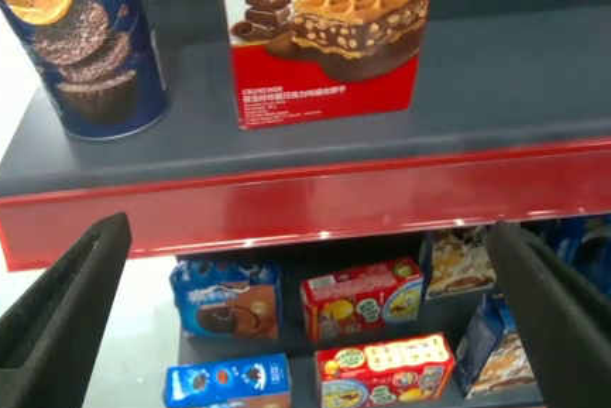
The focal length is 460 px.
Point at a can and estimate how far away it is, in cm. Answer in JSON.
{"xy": [85, 37], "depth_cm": 22.4}
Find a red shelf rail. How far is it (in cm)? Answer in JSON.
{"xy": [311, 204], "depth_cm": 24.9}
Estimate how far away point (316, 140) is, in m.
0.249
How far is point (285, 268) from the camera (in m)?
0.648
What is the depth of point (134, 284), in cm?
145.6
